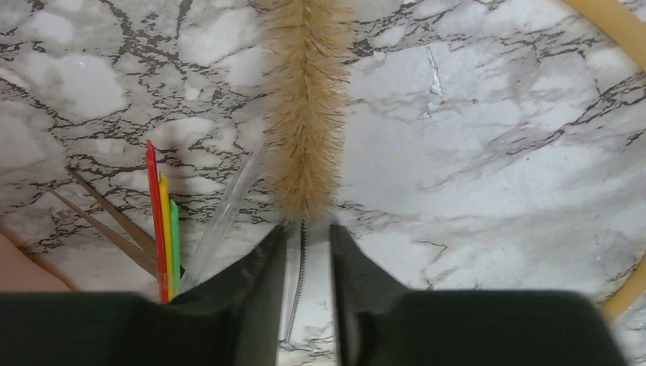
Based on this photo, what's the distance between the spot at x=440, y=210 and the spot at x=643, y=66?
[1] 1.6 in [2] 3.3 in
[2] 3.3 in
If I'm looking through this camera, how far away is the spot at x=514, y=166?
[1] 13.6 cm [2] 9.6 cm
[1] 13.6 cm
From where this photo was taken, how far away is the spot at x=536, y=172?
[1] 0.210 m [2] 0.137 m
[2] 0.137 m
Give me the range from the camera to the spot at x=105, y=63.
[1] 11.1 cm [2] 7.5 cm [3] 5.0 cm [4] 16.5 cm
[1] 11.1 cm
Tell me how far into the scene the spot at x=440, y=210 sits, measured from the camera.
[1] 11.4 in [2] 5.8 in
[2] 5.8 in
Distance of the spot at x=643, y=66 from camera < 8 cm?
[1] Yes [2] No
[2] No
